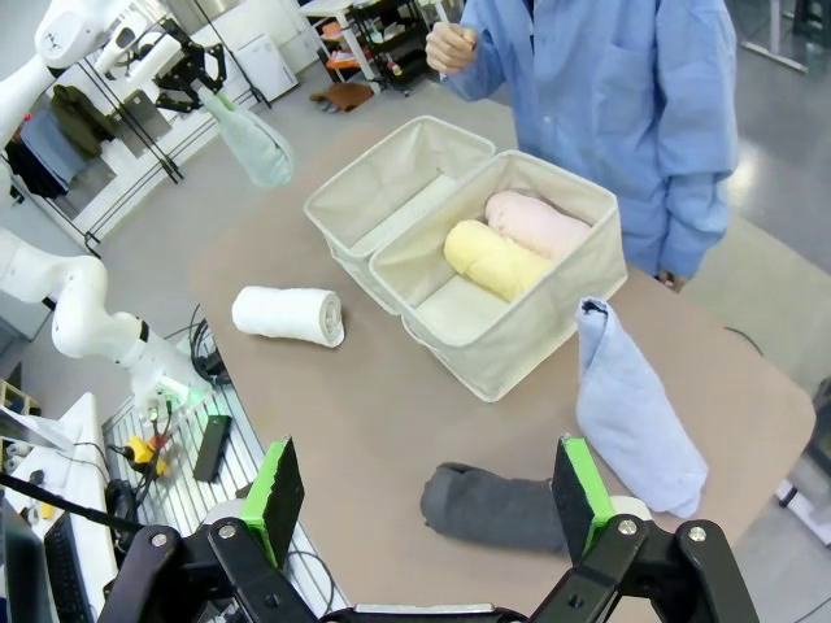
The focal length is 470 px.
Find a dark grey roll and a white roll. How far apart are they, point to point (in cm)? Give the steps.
Dark grey roll: pixel (494, 506), depth ≈ 46.2 cm
White roll: pixel (288, 316), depth ≈ 73.8 cm
Difference across the image ≈ 35.0 cm
Depth difference = 73.8 - 46.2 = 27.6 cm
Total distance = sqrt(difference across the image^2 + depth difference^2) = sqrt(35.0^2 + 27.6^2) = 44.6 cm
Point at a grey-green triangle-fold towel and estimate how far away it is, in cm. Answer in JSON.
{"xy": [253, 139], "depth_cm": 63.0}
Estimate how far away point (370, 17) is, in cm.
265.3
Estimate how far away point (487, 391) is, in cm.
58.4
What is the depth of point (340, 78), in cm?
340.4
